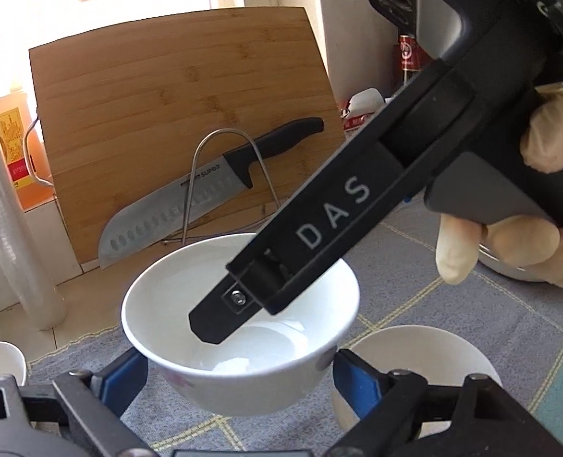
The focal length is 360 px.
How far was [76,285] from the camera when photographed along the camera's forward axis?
1.248 ft

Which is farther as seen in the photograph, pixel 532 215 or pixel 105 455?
pixel 532 215

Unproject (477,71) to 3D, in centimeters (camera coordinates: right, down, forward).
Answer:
(5.4, -4.4, 8.0)

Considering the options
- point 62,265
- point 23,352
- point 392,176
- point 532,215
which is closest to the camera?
point 392,176

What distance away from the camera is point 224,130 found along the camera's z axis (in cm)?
34.7

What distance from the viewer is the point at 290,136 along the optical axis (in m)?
0.398

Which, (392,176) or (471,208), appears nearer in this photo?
(392,176)

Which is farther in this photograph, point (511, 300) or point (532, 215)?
point (511, 300)

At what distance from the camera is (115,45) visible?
32.3cm

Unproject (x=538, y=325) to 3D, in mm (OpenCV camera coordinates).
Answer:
(254, 84, 274)

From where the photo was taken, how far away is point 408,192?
0.253 feet

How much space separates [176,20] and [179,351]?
0.366 m

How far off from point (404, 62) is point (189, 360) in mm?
529

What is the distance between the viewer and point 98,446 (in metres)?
0.054

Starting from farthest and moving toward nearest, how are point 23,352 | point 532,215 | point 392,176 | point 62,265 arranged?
point 62,265 > point 23,352 > point 532,215 > point 392,176

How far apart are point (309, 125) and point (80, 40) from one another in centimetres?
27.7

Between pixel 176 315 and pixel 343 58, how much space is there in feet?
1.698

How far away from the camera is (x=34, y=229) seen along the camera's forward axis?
0.345 m

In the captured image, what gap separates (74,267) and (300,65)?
0.382 meters

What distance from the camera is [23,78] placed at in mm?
311

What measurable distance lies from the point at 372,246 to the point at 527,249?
11.82 inches

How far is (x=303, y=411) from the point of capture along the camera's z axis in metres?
0.230

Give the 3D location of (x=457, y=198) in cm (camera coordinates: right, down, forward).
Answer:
(6.3, -1.2, 11.6)
